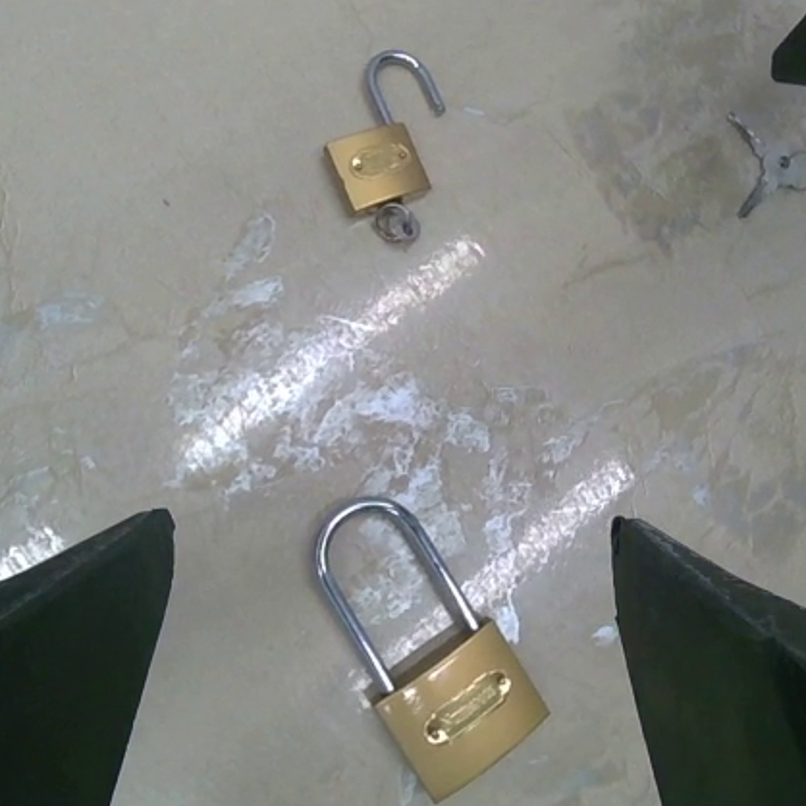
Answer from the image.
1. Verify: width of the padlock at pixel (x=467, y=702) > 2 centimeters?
Yes
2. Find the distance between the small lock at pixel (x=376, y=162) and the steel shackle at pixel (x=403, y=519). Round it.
15 centimeters
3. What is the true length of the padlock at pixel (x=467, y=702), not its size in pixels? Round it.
11 centimeters
